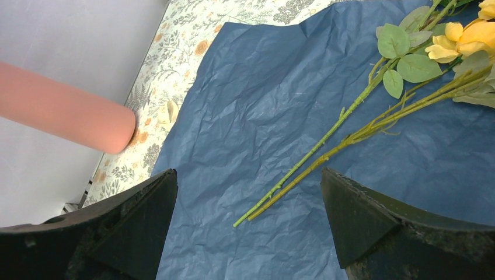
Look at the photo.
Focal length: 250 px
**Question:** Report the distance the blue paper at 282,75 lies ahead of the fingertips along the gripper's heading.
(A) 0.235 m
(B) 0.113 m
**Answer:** (A) 0.235 m

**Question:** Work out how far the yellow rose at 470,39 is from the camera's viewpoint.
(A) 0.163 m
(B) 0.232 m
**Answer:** (B) 0.232 m

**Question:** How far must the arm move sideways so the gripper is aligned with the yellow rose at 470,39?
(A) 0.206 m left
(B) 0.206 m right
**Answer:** (B) 0.206 m right

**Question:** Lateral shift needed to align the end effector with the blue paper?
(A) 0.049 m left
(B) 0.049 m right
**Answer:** (B) 0.049 m right

